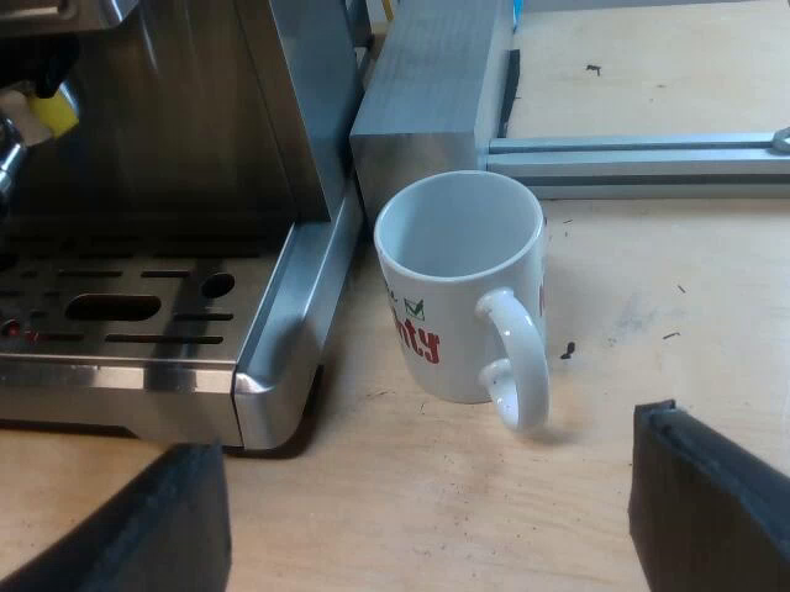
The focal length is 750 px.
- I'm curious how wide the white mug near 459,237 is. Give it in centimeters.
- 7.6 cm
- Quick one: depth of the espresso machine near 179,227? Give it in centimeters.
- 45.5 cm
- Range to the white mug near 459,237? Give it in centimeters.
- 41.1 cm
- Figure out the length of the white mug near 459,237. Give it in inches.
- 4.8 in
